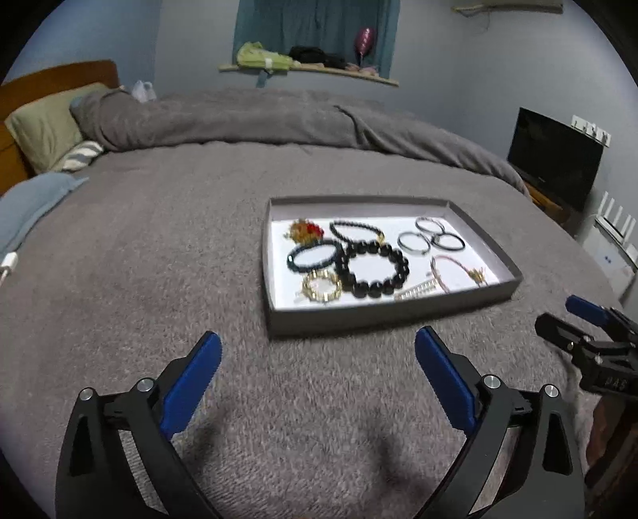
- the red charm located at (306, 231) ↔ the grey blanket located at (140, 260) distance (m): 0.211
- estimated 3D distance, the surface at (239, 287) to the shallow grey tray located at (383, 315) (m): 0.137
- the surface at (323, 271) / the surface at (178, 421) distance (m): 0.205
